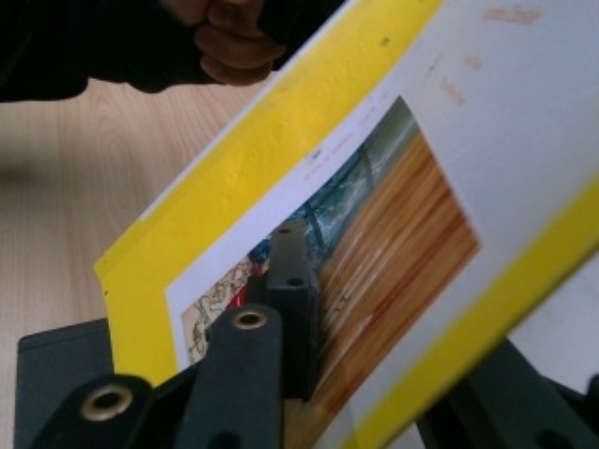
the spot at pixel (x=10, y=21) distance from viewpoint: 23.7 centimetres
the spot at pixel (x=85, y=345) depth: 18.8 centimetres
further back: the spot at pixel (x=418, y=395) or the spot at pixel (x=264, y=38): the spot at pixel (x=264, y=38)
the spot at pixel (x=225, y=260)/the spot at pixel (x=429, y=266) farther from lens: the spot at pixel (x=225, y=260)
